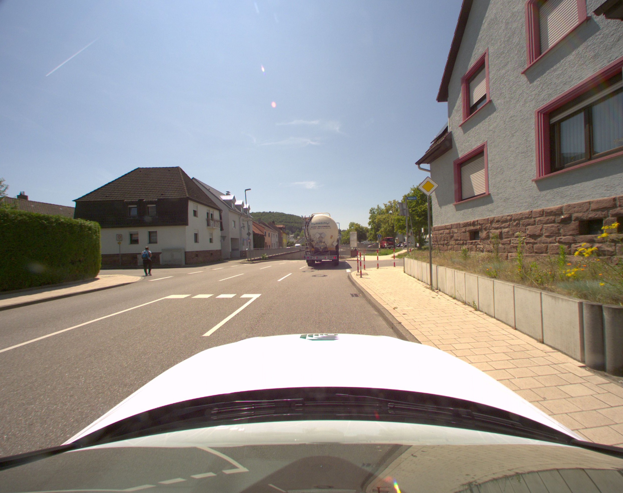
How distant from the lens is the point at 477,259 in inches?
276

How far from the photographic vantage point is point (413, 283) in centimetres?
786

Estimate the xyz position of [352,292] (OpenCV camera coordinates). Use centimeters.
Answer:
(119, 153, 764)

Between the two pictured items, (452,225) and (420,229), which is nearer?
(452,225)

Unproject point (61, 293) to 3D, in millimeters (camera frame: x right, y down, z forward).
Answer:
(-8372, 1580, 7685)

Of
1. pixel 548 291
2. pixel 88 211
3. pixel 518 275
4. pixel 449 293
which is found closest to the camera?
pixel 548 291

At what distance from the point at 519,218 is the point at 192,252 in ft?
86.8

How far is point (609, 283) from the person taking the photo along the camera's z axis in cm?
298

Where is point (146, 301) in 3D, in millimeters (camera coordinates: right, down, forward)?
(-4878, 1614, 6722)

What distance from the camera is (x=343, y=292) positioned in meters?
7.60

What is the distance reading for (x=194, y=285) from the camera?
31.1 ft

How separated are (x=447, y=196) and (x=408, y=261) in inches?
127

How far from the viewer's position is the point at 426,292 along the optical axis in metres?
6.38

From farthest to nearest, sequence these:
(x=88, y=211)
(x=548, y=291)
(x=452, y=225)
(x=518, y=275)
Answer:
1. (x=88, y=211)
2. (x=452, y=225)
3. (x=518, y=275)
4. (x=548, y=291)

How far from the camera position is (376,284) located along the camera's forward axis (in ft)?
26.7

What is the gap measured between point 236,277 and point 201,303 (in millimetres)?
5625

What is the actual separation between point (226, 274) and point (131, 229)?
17.1 m

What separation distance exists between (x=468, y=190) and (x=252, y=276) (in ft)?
34.2

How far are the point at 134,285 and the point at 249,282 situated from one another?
4750 mm

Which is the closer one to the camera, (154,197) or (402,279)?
(402,279)

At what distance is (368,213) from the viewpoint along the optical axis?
174 ft

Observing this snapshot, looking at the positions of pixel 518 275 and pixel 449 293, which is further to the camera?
pixel 449 293

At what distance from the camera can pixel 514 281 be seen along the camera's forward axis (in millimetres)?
3821
